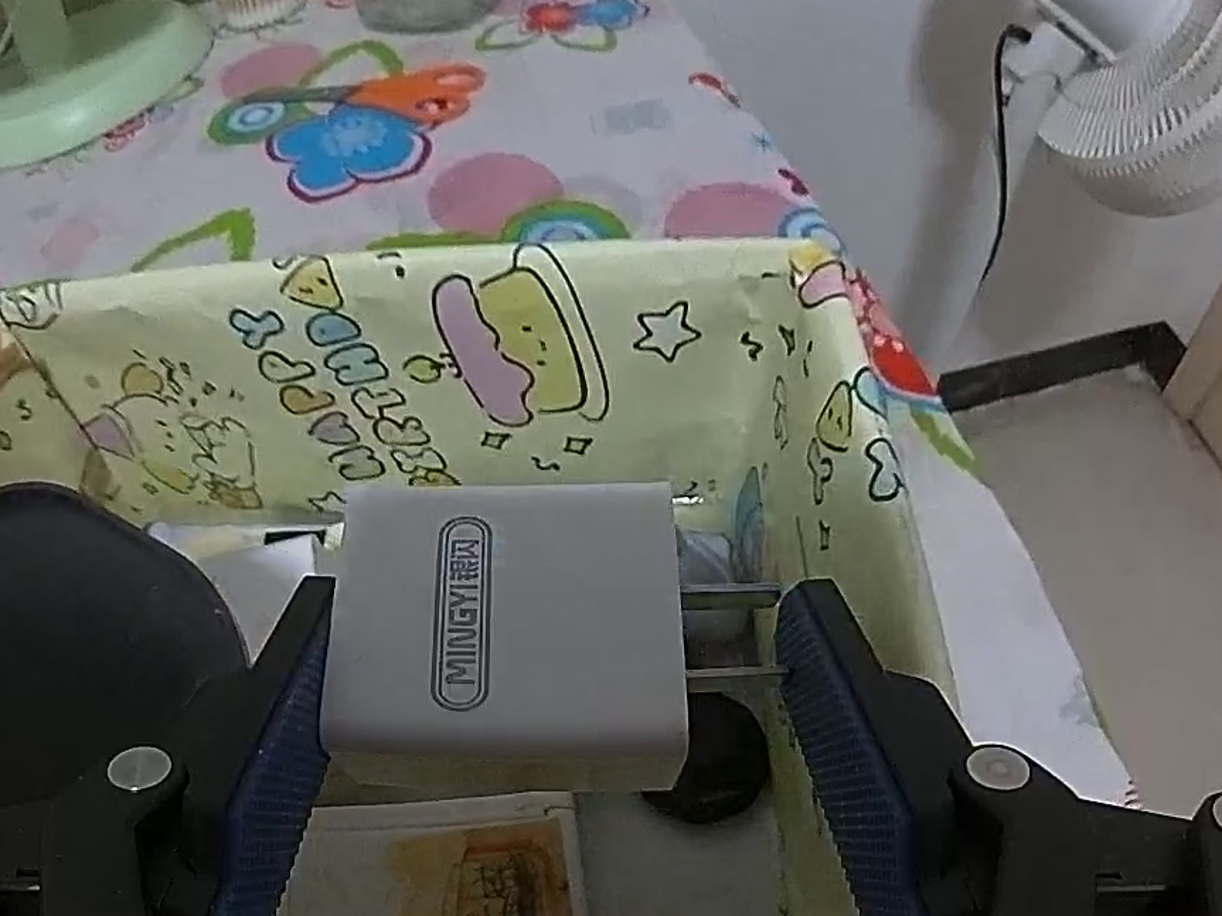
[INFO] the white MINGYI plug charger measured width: 0.044 meters
